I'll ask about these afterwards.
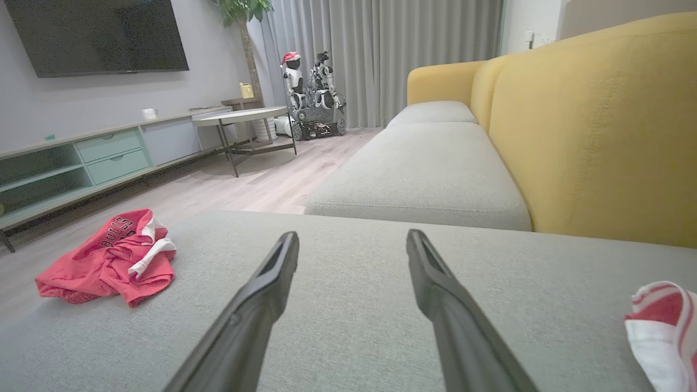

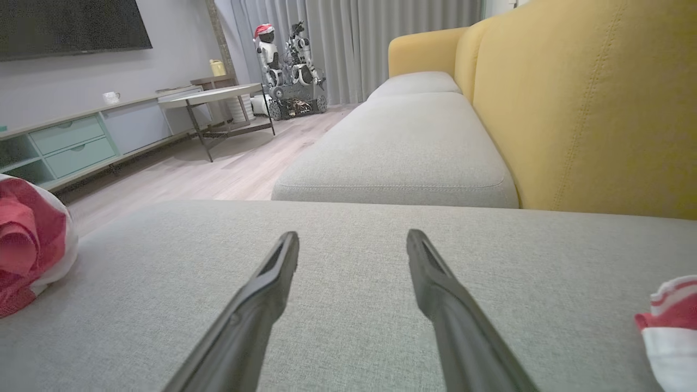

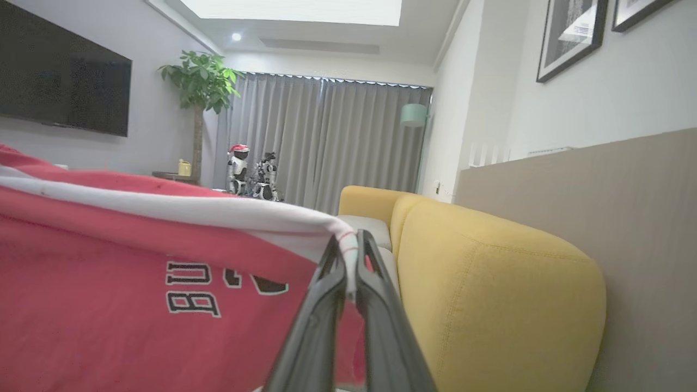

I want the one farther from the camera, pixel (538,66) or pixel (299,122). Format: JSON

{"value": "pixel (299,122)"}

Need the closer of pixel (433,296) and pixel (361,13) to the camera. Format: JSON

{"value": "pixel (433,296)"}

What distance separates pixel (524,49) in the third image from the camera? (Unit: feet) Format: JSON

{"value_ft": 5.3}

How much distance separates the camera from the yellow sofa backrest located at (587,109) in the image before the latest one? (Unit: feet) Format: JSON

{"value_ft": 1.2}

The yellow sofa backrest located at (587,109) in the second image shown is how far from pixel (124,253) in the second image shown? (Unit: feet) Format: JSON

{"value_ft": 2.3}

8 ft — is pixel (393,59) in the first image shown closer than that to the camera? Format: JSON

{"value": false}

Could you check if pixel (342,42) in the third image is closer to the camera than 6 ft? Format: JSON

{"value": false}

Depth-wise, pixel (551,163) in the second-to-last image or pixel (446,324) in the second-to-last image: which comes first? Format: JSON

{"value": "pixel (446,324) in the second-to-last image"}

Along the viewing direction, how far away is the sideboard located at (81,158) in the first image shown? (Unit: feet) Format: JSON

{"value_ft": 5.4}

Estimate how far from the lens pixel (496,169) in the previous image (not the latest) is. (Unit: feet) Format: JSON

{"value_ft": 1.9}

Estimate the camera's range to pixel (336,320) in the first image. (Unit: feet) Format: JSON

{"value_ft": 0.9}

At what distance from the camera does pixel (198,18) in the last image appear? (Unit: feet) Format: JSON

{"value_ft": 10.0}

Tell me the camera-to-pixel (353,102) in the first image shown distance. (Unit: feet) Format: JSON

{"value_ft": 12.3}

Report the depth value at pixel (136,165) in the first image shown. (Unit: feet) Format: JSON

{"value_ft": 6.5}

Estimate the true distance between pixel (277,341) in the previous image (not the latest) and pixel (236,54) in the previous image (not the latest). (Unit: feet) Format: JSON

{"value_ft": 13.6}

